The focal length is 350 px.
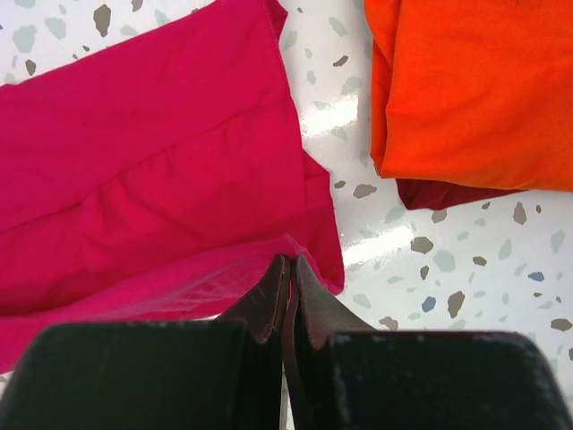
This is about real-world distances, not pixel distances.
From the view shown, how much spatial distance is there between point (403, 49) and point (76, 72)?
26.0cm

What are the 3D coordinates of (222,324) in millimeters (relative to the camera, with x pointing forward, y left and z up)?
(34, 7, -10)

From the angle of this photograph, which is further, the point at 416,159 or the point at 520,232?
the point at 520,232

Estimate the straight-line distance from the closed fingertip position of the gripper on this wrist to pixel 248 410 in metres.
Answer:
0.105

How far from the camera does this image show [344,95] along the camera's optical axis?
303mm

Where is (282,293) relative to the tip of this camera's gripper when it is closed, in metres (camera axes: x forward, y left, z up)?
(-0.050, 0.002, -0.003)

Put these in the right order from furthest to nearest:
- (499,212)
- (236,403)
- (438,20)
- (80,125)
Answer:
(499,212) → (80,125) → (438,20) → (236,403)

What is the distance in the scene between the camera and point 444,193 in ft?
0.919

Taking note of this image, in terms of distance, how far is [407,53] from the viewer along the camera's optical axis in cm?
24.1

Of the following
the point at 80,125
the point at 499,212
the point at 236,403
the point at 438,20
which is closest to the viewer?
the point at 236,403

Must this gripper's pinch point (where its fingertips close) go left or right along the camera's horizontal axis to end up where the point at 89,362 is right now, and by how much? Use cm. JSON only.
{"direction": "left", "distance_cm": 1.7}

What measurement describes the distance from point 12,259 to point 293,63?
303 millimetres

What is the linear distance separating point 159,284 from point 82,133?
0.470 feet

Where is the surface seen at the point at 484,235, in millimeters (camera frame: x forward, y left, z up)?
(322, -176, -13)

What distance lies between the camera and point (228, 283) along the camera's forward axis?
29.0 centimetres

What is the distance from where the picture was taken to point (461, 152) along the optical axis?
242 millimetres

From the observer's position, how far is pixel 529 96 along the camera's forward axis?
24.3 cm

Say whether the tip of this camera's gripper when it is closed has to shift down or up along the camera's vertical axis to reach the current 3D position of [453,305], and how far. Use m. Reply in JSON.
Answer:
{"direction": "down", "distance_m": 0.063}

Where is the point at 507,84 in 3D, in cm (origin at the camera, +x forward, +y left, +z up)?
(24.4, -15.0, 9.5)

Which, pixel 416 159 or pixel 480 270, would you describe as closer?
pixel 416 159

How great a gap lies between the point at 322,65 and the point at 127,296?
0.259m

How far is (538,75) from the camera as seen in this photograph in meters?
0.243

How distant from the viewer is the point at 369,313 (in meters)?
0.331

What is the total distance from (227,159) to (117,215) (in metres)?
0.108

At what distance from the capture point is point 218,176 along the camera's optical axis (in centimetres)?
30.2

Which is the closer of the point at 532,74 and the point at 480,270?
the point at 532,74

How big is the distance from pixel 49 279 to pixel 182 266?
126mm
